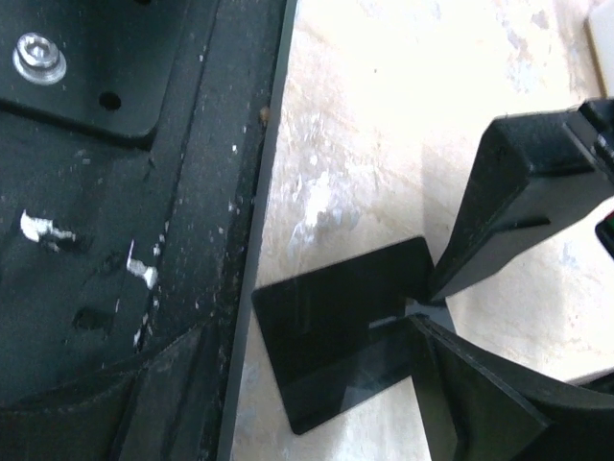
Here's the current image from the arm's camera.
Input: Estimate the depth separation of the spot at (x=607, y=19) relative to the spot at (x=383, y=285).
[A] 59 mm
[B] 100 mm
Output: [B]
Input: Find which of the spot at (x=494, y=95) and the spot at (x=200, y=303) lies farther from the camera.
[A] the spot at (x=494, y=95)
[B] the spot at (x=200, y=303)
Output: [A]
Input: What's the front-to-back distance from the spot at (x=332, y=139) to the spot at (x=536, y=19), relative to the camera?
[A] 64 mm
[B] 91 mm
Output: [B]
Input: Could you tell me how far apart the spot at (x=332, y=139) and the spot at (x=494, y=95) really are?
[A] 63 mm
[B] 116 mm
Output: [B]
